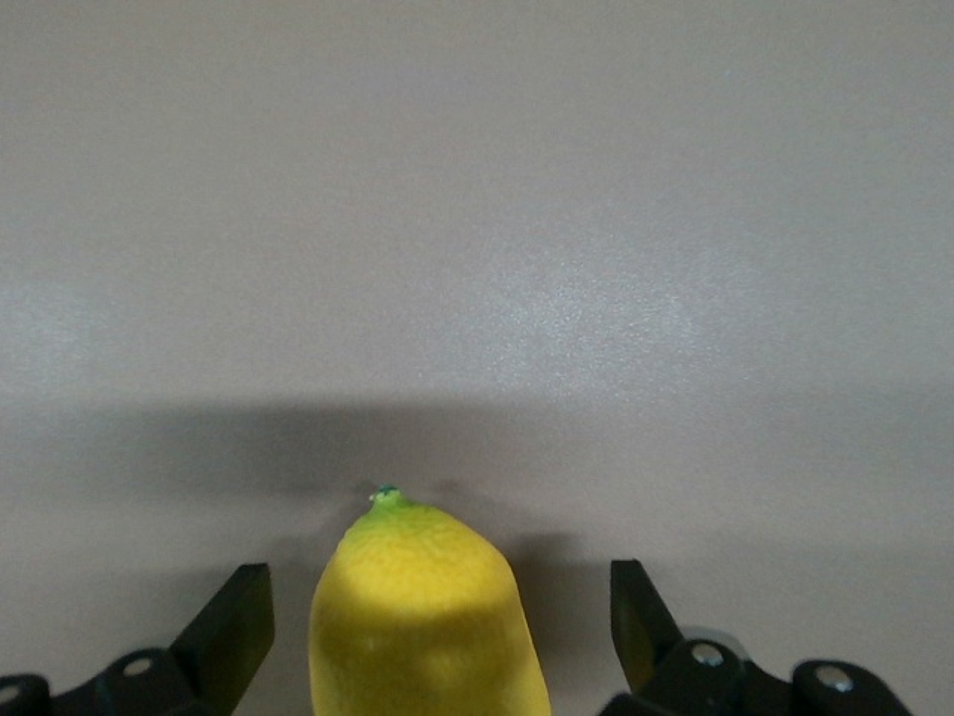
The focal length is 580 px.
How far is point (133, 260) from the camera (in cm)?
19.0
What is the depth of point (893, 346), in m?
0.19
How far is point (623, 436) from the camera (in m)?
0.19
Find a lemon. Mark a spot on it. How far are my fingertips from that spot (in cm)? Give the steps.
Where the fingertips would meet: at (442, 570), depth ≈ 16.4 cm
Lemon: at (419, 633), depth ≈ 13.7 cm
Forward = object depth - fingertip depth = 13.7 - 16.4 = -2.7 cm
Right of the fingertips ≈ -0.4 cm
Down from the fingertips ≈ 0.5 cm
Distance = sqrt(forward^2 + right^2 + down^2) = sqrt((-2.7)^2 + (-0.4)^2 + 0.5^2) = 2.8 cm
